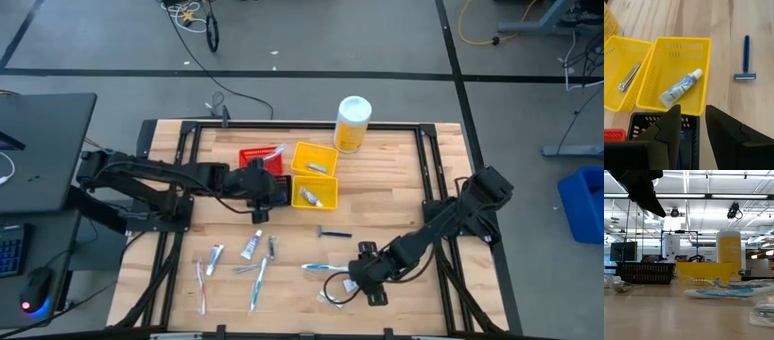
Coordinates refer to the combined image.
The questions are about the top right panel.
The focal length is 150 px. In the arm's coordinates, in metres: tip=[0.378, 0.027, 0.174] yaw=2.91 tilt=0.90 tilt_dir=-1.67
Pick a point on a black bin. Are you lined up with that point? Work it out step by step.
Black bin: pixel (689, 133)
Spot straight below the gripper: (703, 150)
Offset right in the image ≈ -0.023 m
Offset up in the image ≈ 0.026 m
Image right, in the arm's axes = (cos(yaw), sin(yaw)) = (cos(2.91), sin(2.91)) = (-0.973, 0.230)
Image up, in the arm's axes = (-sin(yaw), cos(yaw)) = (-0.230, -0.973)
Move = offset right × image right + offset up × image up = -0.023 × (-0.973, 0.230) + 0.026 × (-0.230, -0.973) = (0.016, -0.031) m
Target = tip + move = (0.378, 0.027) + (0.016, -0.031) = (0.394, -0.004) m
Distance to move = √(0.016² + (-0.031)²) = 0.035 m
Lined up (within 0.02 m)? 0.035 ≥ 0.02, so no
